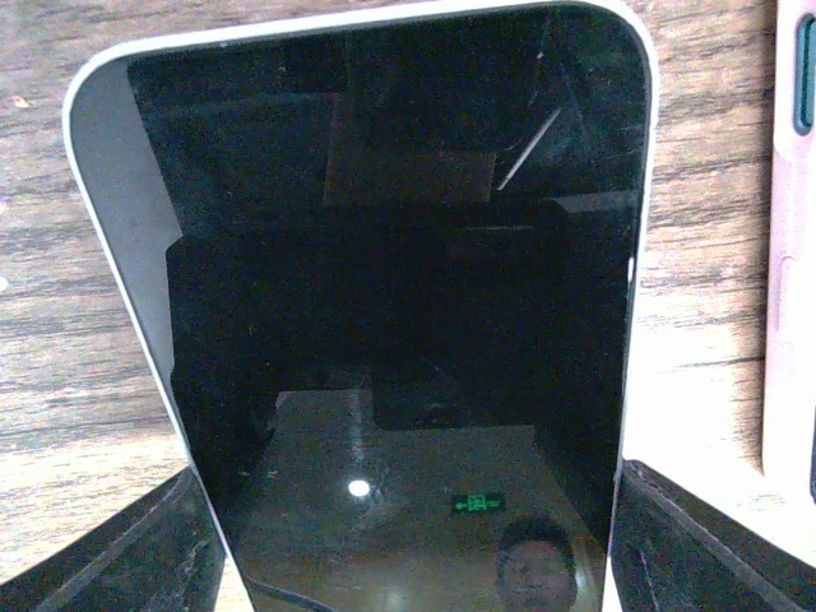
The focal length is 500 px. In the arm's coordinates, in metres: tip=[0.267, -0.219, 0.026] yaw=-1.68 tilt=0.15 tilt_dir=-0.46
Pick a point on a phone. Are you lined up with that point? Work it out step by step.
Phone: pixel (372, 213)
Going straight down, the gripper lands at: (416, 492)
Error right in the image ~ -0.006 m
Error up in the image ~ 0.054 m
Image right, in the arm's axes = (cos(yaw), sin(yaw)) = (cos(-1.68), sin(-1.68)) = (-0.109, -0.994)
Image up, in the arm's axes = (-sin(yaw), cos(yaw)) = (0.994, -0.109)
Move = error right * image right + error up * image up = -0.006 * (-0.109, -0.994) + 0.054 * (0.994, -0.109) = (0.054, 0.000) m
Goal = tip + move = (0.267, -0.219) + (0.054, 0.000) = (0.321, -0.219) m
Length of the move = sqrt(0.054**2 + 0.000**2) = 0.054 m
Lined up (within 0.02 m)? 0.054 >= 0.02, so no
